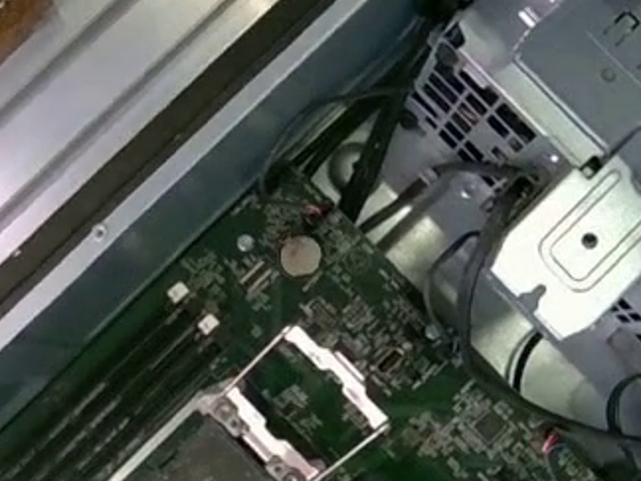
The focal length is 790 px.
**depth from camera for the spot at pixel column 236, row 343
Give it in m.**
Roughly 0.38 m.

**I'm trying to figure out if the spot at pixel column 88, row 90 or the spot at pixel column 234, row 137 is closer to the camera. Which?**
The spot at pixel column 234, row 137.

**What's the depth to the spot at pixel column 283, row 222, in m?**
Roughly 0.39 m.

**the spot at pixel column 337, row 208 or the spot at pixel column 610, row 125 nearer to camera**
The spot at pixel column 610, row 125.

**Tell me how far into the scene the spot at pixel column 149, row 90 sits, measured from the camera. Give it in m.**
Roughly 0.42 m.

